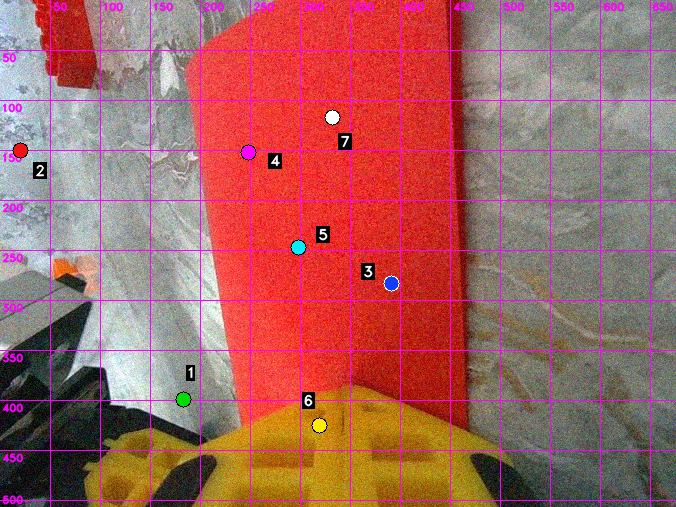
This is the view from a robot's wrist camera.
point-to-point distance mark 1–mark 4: 154 mm
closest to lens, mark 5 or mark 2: Mark 5
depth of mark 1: 214 mm
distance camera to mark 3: 81 mm
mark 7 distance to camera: 86 mm
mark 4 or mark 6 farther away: Mark 4
